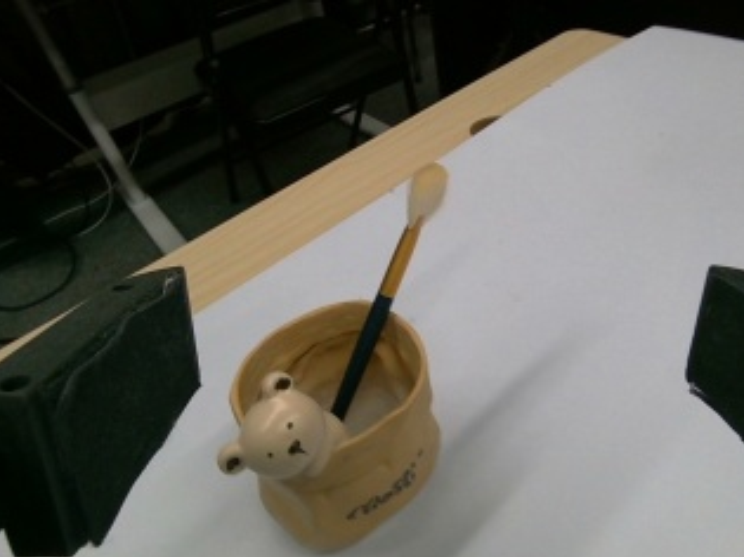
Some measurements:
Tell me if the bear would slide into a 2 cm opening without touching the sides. No
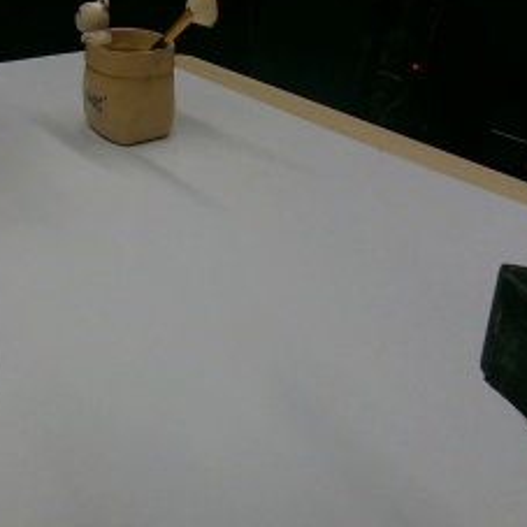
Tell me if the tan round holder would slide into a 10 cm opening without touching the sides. Yes
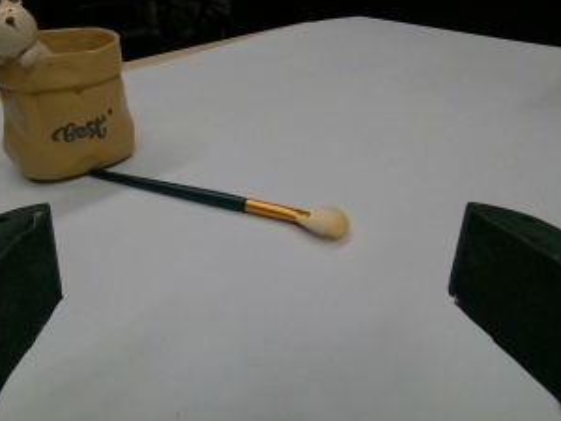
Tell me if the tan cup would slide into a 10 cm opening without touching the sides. Yes
